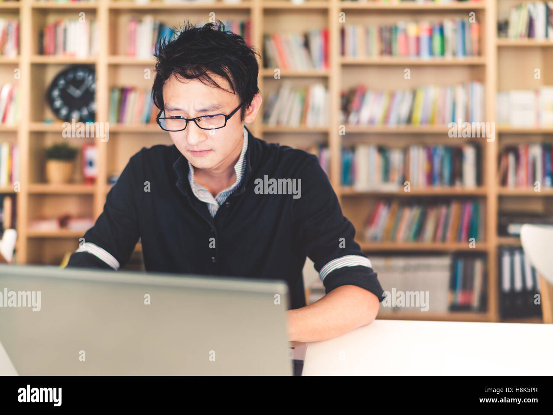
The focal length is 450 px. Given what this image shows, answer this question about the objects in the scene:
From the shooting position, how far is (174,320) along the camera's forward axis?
1.49 feet

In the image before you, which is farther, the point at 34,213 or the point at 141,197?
the point at 34,213

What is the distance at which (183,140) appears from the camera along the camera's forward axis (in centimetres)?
109

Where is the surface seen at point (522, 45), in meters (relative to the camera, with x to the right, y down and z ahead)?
(1.57, -1.03, 2.87)

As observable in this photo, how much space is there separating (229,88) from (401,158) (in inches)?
78.1

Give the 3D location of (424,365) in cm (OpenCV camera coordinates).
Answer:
(24, 26, 74)

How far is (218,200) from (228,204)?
0.04 m

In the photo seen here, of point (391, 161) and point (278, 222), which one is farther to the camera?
point (391, 161)

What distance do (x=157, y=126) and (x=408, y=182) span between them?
63.8 inches

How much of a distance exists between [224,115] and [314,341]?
0.57 m

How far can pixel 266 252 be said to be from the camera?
4.12 feet

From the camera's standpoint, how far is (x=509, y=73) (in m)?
3.02

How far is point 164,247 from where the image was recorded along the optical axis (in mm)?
1266

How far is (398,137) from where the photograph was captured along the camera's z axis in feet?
10.0

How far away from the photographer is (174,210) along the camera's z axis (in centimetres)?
124

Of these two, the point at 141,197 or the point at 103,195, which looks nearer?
the point at 141,197

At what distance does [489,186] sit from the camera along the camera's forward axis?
2.81 metres

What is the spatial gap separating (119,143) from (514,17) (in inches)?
106

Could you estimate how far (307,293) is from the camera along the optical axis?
4.87ft

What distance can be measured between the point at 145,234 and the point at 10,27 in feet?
7.94

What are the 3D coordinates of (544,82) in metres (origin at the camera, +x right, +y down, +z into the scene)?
(1.78, -0.83, 2.99)
